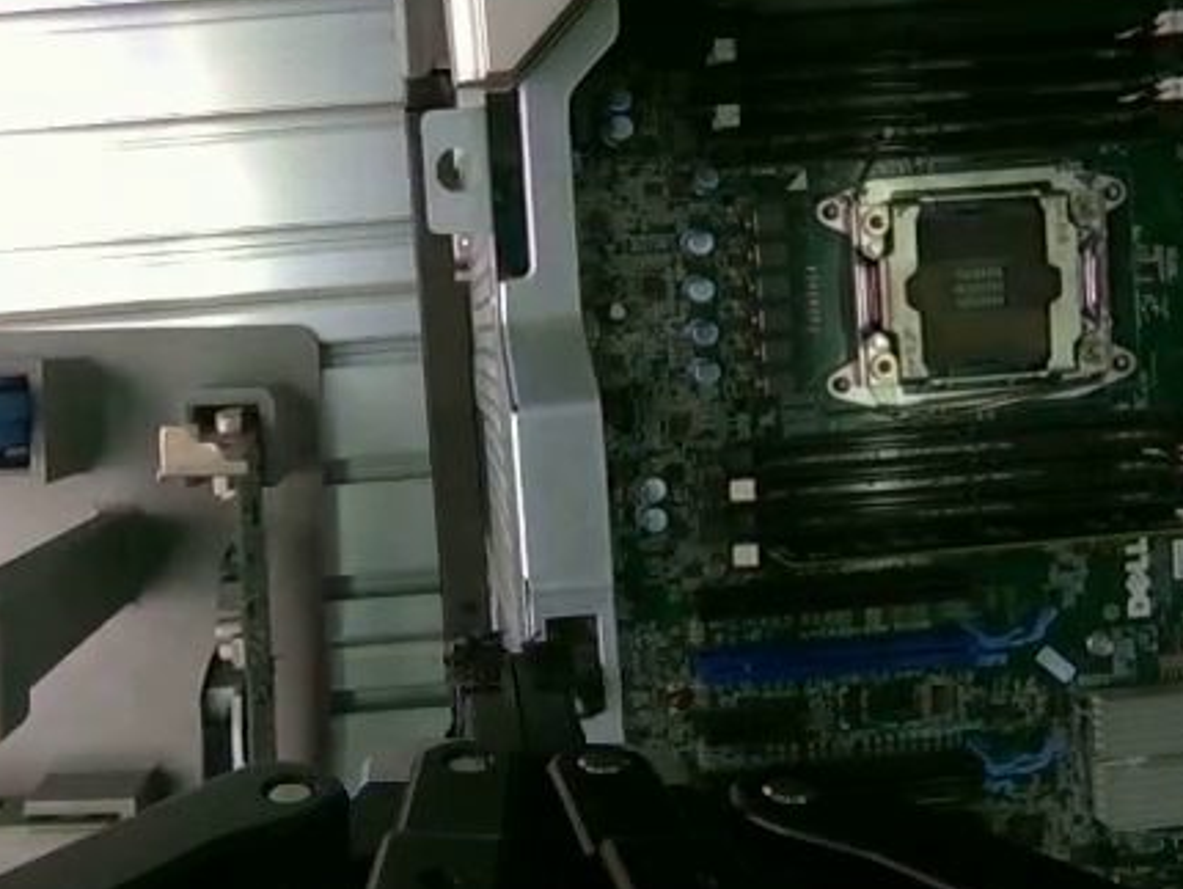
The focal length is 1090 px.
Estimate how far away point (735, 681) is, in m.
0.35
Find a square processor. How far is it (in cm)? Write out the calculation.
Position in the image: (978, 265)
Edge pixels: (850, 295), (1106, 278)
Size in pixels = sqrt((1106 - 850)**2 + (295 - 278)**2) = 257 px
True size ~ 8.3 cm
Depth = focal length * true size / size in pixels = 1090 * 8.3 / 257 = 35.2 cm
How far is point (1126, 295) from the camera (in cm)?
34.7
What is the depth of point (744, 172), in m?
0.34
